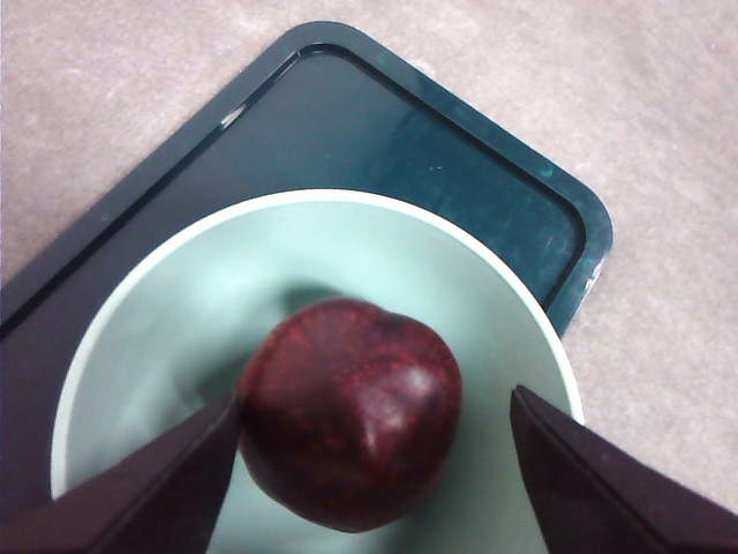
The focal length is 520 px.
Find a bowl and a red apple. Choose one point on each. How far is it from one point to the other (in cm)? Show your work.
Bowl: at (170, 339), depth: about 14.3 cm
Red apple: at (349, 391), depth: about 11.8 cm
Offset across the image: about 5.1 cm
Depth offset = 14.3 - 11.8 = 2.5 cm
Straight-line distance = sqrt(offset across the image^2 + depth offset^2) = sqrt(5.1^2 + 2.5^2) = 5.7 cm
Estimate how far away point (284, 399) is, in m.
0.120
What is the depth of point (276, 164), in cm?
20.9
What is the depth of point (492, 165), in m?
0.223
